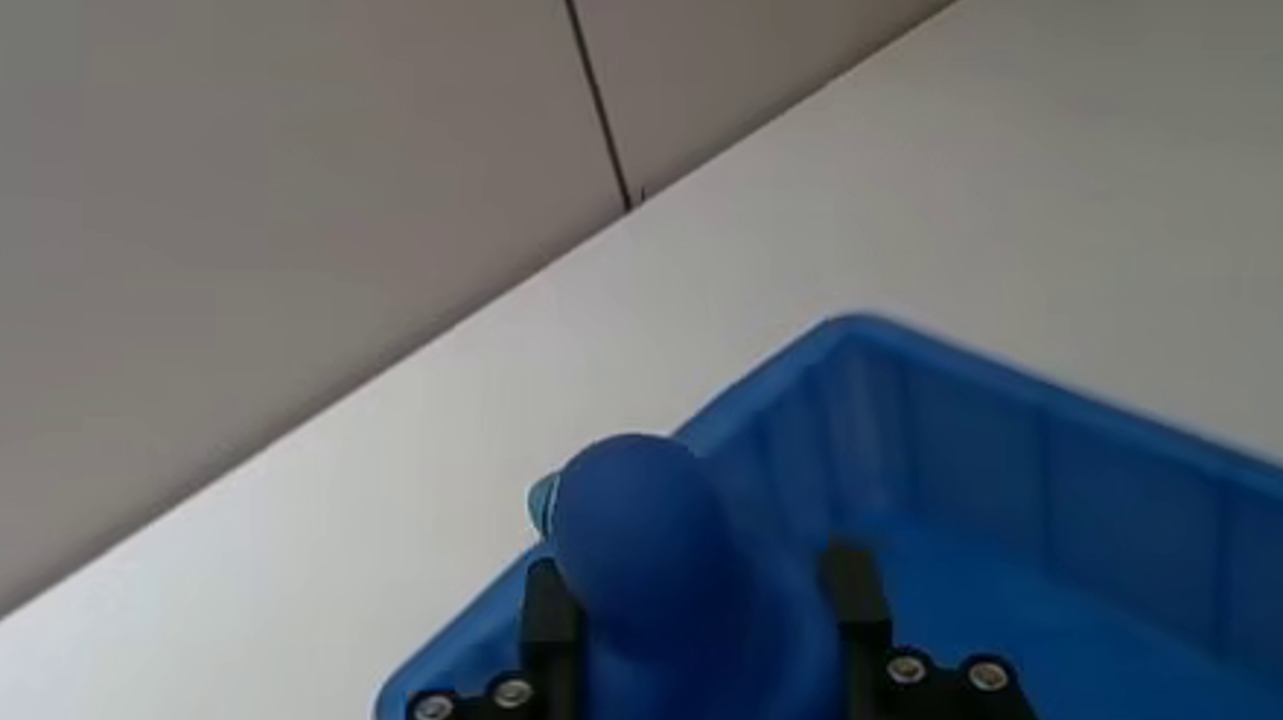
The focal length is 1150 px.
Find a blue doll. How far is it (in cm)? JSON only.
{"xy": [672, 619], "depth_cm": 15.1}
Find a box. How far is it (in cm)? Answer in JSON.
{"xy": [1226, 520], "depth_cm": 26.2}
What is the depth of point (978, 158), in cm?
53.8
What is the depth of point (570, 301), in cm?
50.9
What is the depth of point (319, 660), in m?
0.362
